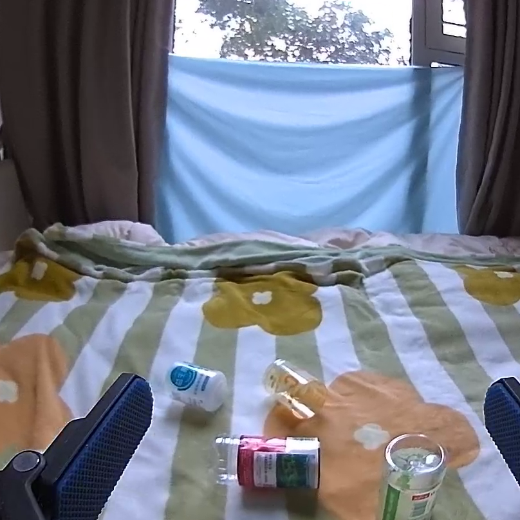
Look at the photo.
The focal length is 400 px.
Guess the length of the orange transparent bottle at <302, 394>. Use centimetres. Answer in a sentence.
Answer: In real life, the orange transparent bottle at <302, 394> is about 10 cm long.
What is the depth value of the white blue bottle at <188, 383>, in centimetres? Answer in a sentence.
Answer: Measured from the camera, the white blue bottle at <188, 383> is 51 cm away.
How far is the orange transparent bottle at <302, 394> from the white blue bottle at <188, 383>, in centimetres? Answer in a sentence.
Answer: The estimated distance from the white blue bottle at <188, 383> to the orange transparent bottle at <302, 394> is 16 cm.
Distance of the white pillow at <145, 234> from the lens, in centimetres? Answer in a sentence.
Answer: Seen from the camera, the white pillow at <145, 234> lies at a depth of 96 cm.
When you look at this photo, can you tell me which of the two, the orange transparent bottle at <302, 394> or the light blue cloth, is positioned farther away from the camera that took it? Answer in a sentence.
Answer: Between the orange transparent bottle at <302, 394> and the light blue cloth, the greater distance from the camera belongs to the light blue cloth.
